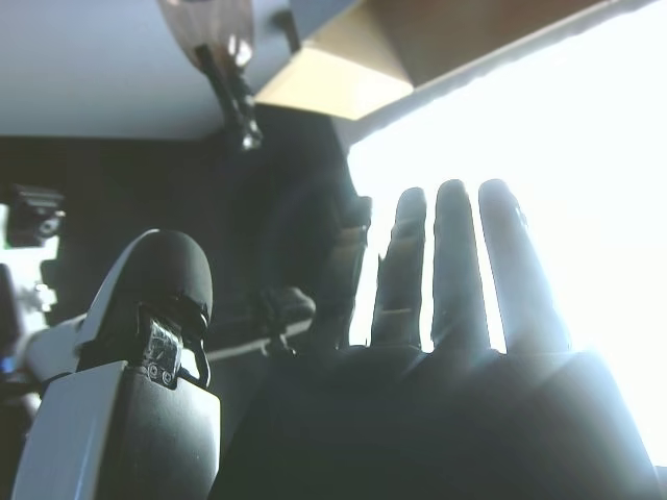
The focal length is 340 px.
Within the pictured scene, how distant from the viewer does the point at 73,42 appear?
30.5cm

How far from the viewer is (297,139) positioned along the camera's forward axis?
2.298 ft

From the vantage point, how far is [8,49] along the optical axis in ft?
0.934

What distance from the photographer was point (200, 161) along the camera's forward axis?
29.77 inches
